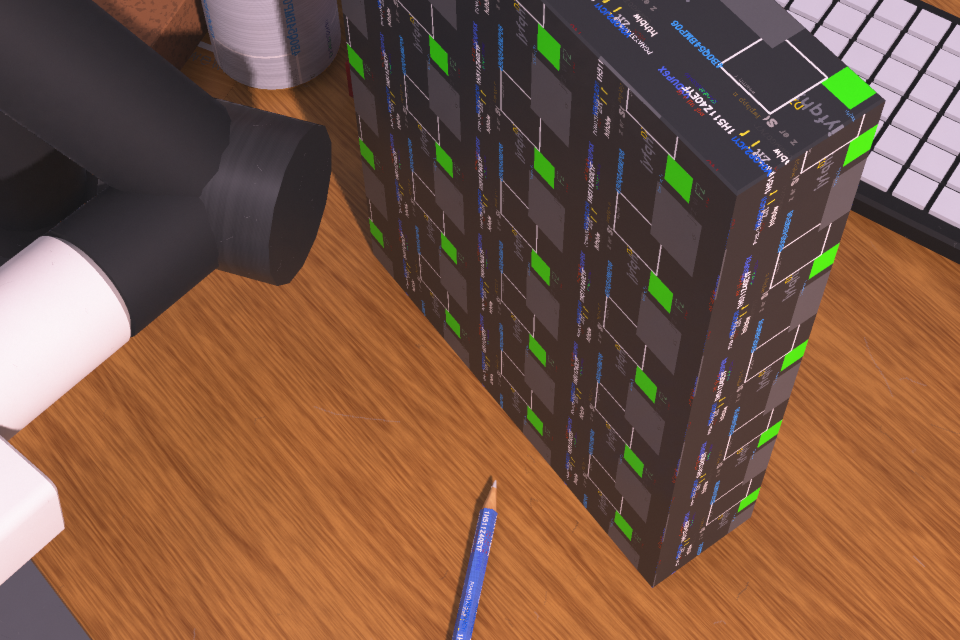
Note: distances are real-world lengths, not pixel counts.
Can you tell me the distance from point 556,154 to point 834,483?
0.25 m

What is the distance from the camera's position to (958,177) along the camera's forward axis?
29.72 inches

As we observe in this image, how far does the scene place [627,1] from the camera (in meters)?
0.46

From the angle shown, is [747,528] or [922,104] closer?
[747,528]

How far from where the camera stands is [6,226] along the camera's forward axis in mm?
721

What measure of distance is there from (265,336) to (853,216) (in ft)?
0.94

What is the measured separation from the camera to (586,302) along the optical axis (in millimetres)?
559

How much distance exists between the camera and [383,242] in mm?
731

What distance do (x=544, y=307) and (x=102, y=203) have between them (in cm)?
17.3

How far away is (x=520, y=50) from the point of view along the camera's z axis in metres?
0.49

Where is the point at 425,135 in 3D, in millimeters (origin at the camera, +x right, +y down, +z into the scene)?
(-21, -70, 607)

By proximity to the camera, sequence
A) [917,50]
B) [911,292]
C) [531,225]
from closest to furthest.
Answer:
1. [531,225]
2. [911,292]
3. [917,50]

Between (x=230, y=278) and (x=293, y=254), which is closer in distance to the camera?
(x=293, y=254)

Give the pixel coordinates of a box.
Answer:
[616,229]

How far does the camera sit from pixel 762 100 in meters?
0.44

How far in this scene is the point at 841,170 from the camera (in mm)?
460

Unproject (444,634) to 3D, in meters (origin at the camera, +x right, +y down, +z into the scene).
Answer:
(-0.015, 0.130, 0.659)

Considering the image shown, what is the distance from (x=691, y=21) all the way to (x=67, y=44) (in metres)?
0.23
